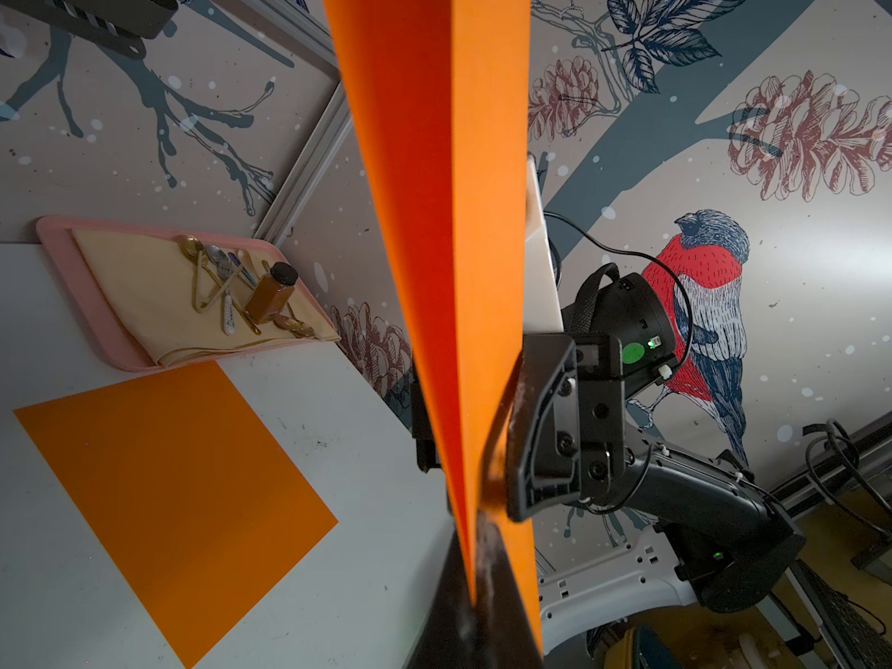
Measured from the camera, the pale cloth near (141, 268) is 0.572 metres away.
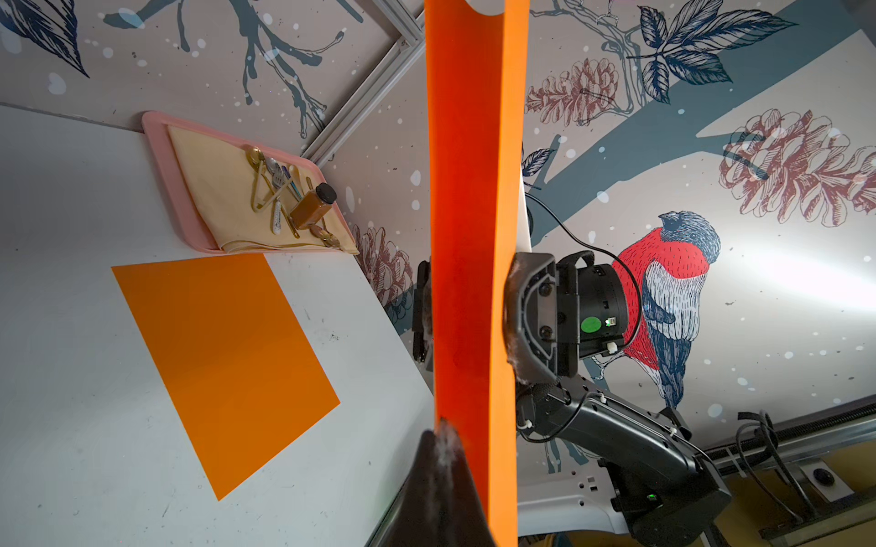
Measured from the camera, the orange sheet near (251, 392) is 0.432 metres away.
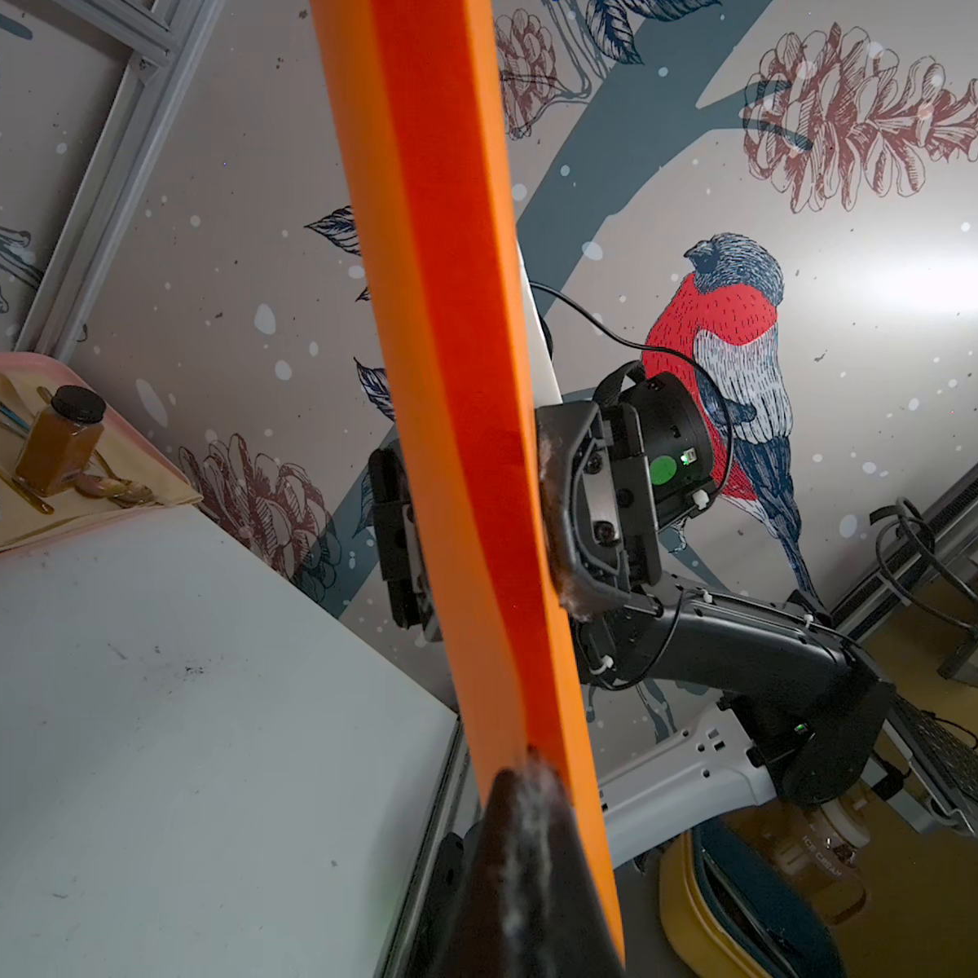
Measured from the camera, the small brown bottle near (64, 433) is 0.549 metres away.
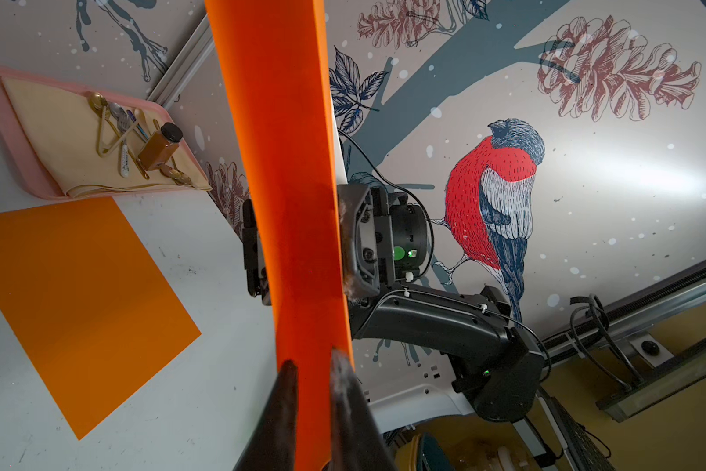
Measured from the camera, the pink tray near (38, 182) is 0.463 metres away.
